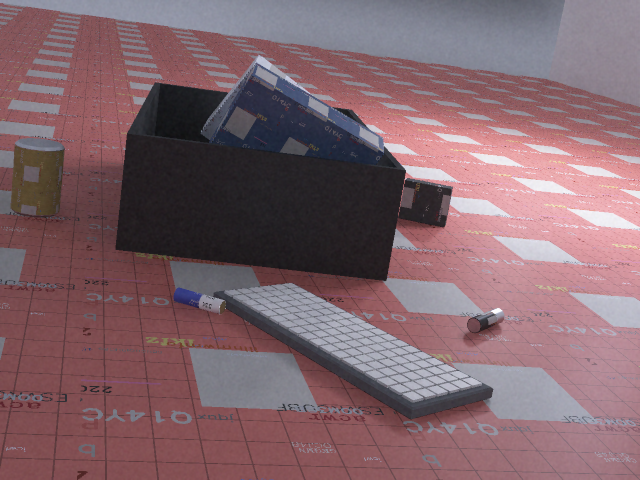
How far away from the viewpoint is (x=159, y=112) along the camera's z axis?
1.914 meters

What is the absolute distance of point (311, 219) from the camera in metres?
1.395

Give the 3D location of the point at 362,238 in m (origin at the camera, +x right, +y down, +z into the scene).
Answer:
(0.062, -0.002, 1.411)

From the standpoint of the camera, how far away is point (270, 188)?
1.376 metres

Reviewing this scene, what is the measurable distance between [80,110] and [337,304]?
4.581ft

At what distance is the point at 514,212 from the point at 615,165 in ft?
3.492

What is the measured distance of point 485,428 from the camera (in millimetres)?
988

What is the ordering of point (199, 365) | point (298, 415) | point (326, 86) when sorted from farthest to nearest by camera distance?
point (326, 86) > point (199, 365) > point (298, 415)

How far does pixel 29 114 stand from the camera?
230.1 cm

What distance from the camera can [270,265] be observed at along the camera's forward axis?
140.8cm

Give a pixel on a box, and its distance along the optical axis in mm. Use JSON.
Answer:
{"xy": [425, 202], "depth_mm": 1821}

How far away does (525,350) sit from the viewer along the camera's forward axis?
1.233 meters

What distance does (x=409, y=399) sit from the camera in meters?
0.991

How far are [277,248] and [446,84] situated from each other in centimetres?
361.9

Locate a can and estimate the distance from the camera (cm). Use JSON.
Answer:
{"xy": [37, 177], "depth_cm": 145.4}

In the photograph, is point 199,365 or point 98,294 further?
point 98,294

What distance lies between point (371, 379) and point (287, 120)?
506 millimetres

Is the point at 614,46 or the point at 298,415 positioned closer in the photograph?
the point at 298,415

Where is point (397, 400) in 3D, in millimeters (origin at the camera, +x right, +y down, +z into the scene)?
(80, 166, 991)
